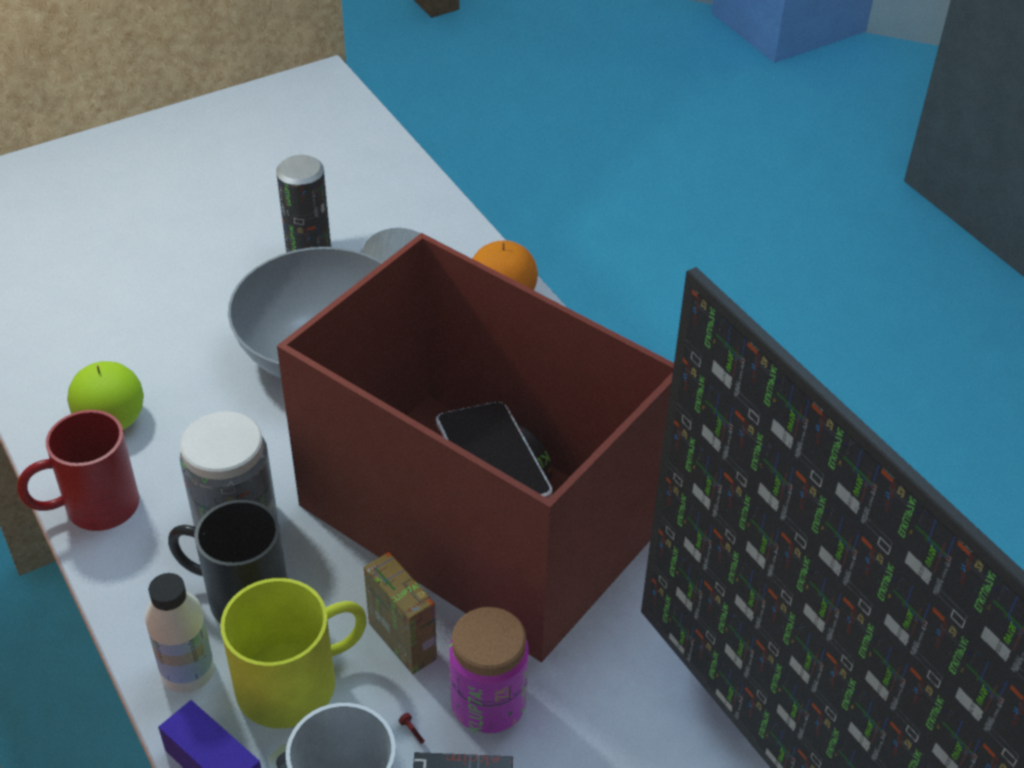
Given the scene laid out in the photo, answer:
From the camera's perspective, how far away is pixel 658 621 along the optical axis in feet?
3.793

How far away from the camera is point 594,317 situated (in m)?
2.778

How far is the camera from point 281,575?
4.335ft

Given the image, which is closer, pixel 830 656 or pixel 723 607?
pixel 830 656

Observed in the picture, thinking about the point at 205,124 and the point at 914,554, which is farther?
the point at 205,124

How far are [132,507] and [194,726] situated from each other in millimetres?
284

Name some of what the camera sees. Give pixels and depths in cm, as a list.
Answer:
- bolt [407, 722]: 126.2 cm
- can [303, 202]: 161.2 cm

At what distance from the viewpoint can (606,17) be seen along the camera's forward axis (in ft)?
11.586

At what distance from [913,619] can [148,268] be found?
1.101 m

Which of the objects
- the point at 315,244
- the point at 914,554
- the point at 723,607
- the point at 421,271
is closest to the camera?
the point at 914,554

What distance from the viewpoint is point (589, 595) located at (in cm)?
134.1

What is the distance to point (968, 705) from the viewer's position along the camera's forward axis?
831 mm

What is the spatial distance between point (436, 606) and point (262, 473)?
8.04 inches

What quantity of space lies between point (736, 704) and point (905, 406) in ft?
5.377

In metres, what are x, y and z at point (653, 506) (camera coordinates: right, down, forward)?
(0.134, 0.116, 1.377)

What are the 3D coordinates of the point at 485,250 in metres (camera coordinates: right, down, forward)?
(-0.029, -0.148, 1.615)

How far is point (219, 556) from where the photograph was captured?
135.3cm

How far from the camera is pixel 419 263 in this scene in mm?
1409
